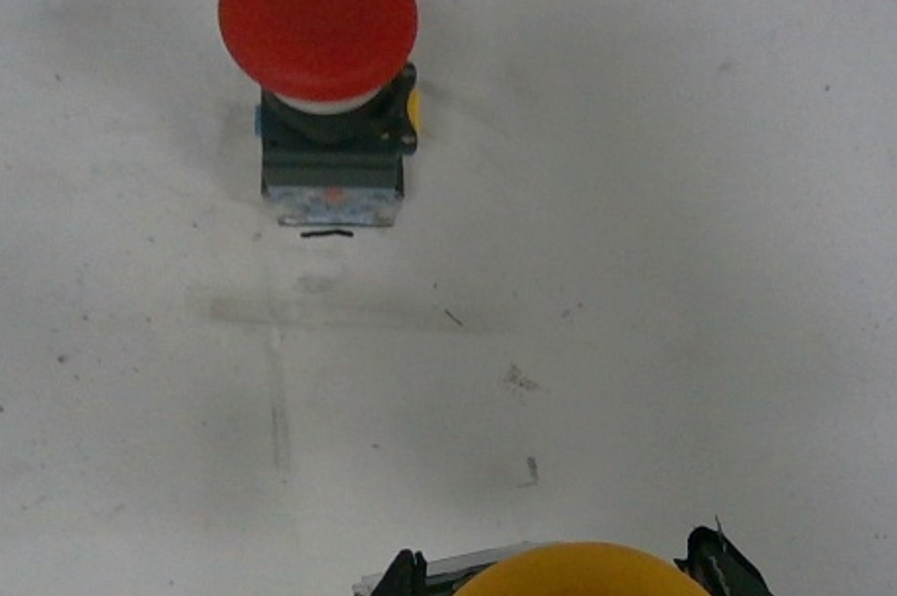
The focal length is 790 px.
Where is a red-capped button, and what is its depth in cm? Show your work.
Pixel: (317, 8)
Opposite edges: (220, 13), (415, 13)
Span in pixels = 415 - 220 = 195 px
Actual span: about 3.7 cm
Distance from the camera = focal length * actual span / span in pixels = 790 * 3.7 / 195 = 15.0 cm
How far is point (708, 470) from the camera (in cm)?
21.8
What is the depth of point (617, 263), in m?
0.228
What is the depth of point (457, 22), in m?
0.238
